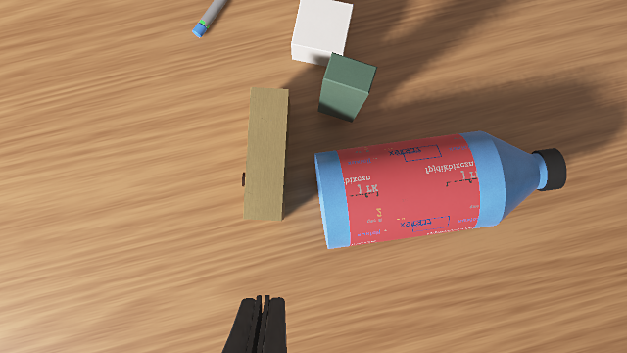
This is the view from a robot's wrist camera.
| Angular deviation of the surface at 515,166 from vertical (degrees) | 56 |
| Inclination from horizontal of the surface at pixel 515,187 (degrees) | 37 |
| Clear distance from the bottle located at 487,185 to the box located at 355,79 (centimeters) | 2.3 |
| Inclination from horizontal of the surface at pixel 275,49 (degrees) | 0 |
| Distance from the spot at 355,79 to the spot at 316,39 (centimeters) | 8.3 |
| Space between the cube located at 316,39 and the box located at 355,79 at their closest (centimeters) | 2.0 |
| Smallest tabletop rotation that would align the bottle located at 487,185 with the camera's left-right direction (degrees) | 8 |
